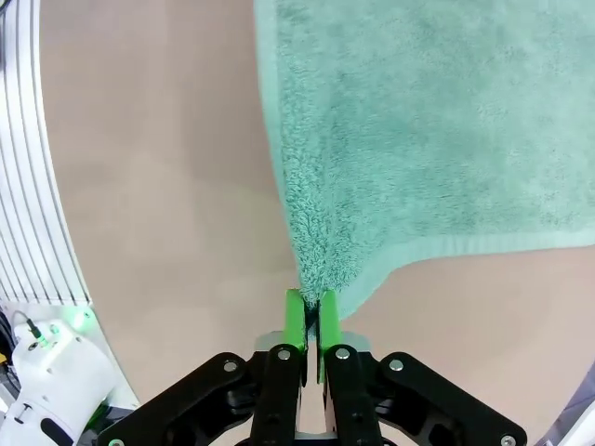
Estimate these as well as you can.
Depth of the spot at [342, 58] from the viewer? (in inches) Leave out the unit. 7.0
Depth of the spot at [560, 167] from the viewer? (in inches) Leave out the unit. 8.1
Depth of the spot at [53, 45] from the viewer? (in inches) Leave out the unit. 6.6
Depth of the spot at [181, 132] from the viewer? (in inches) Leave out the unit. 7.9
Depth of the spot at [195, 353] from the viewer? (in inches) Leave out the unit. 10.8
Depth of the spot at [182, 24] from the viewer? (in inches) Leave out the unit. 6.7
